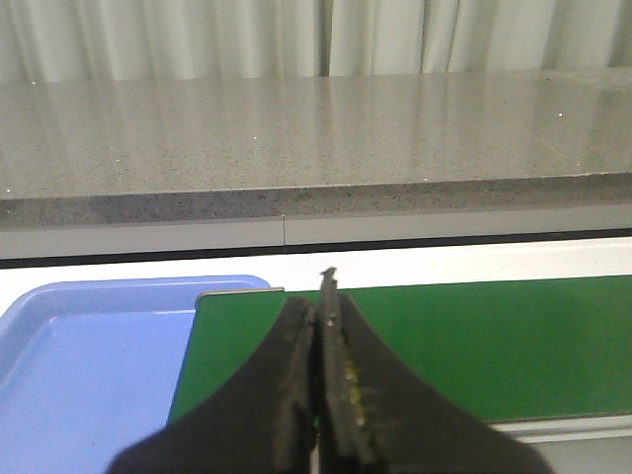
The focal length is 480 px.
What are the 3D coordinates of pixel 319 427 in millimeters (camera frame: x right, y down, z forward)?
(1, 42, 97)

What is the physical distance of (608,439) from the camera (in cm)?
32.6

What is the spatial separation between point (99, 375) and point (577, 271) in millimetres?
527

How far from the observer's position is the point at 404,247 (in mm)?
631

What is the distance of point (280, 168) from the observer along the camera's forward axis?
63.5cm

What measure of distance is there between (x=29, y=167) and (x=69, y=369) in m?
0.33

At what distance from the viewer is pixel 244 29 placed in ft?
3.50

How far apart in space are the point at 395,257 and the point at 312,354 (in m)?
0.52

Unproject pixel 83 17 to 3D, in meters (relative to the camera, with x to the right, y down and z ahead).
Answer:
(-0.513, -0.434, 1.072)

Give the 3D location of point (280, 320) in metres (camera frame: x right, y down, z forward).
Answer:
(-0.008, 0.022, 0.103)

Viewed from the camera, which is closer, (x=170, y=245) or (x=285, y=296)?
(x=285, y=296)

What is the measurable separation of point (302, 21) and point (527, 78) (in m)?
0.51

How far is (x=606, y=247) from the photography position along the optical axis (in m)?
0.62

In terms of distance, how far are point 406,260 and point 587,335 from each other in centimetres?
24.9

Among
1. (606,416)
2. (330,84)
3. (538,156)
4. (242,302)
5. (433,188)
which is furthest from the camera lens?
(330,84)

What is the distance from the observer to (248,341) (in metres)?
0.38

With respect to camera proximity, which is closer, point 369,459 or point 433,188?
point 369,459

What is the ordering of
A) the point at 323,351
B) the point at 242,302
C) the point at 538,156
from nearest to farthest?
the point at 323,351, the point at 242,302, the point at 538,156

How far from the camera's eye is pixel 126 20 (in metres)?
1.07

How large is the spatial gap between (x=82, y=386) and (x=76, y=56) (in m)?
0.91

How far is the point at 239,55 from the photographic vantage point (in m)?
1.12

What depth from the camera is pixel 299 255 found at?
62.1 cm

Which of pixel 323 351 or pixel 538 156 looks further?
pixel 538 156
